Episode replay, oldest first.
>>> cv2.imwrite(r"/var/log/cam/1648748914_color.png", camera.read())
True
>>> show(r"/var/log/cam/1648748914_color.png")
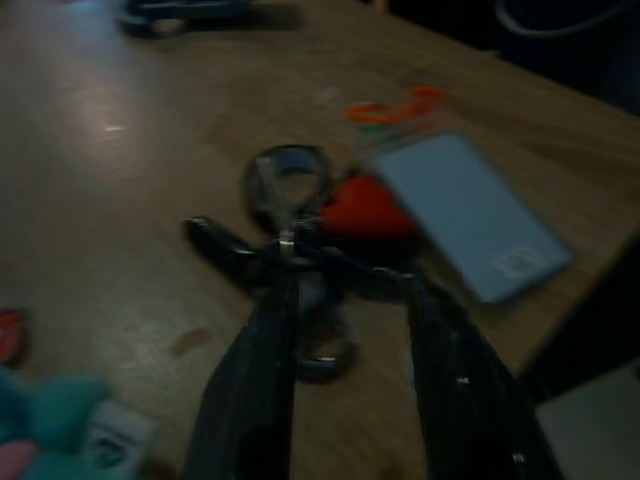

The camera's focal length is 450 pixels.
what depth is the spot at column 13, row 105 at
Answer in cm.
30.2 cm
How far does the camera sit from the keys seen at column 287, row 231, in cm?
19.4 cm
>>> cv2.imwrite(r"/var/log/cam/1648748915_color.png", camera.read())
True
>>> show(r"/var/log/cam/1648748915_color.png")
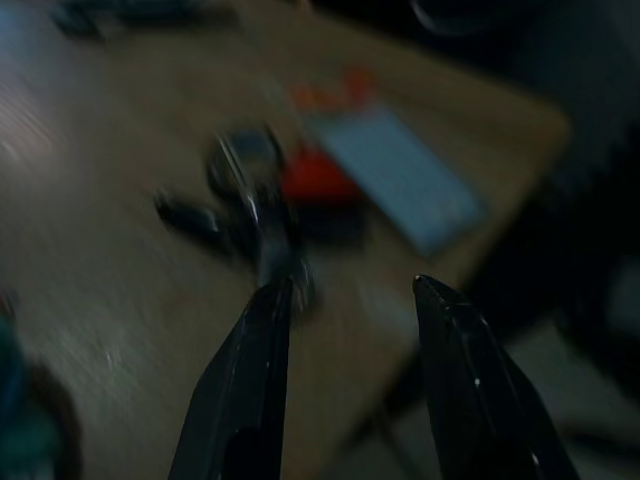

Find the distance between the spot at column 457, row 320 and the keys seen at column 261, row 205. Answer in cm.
15.5 cm
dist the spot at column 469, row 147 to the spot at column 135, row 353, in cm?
23.4 cm
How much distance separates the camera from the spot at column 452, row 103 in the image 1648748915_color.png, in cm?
33.4 cm
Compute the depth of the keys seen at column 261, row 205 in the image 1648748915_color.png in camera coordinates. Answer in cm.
22.7 cm
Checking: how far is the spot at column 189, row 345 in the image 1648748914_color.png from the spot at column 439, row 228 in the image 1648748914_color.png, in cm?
11.9 cm
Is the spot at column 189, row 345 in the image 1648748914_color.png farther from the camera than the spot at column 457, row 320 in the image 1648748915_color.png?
yes
